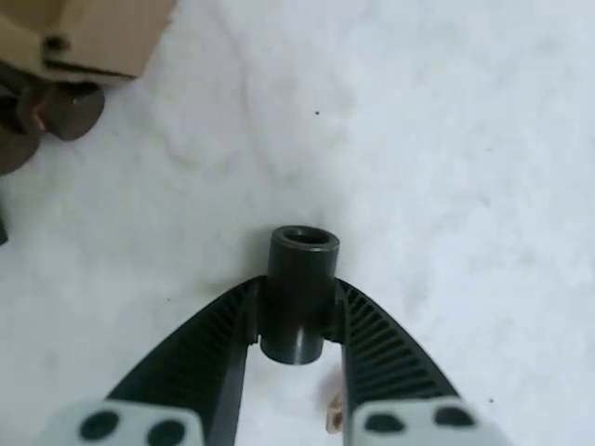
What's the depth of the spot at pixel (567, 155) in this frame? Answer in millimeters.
112 mm
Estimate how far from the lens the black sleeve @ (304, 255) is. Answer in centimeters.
10.1 cm
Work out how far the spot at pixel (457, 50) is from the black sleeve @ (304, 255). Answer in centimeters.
6.3 cm
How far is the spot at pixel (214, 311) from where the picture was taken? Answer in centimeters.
10.5 cm
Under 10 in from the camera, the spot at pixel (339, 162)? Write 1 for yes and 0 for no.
1
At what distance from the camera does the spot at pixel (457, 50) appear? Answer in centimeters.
10.3 cm
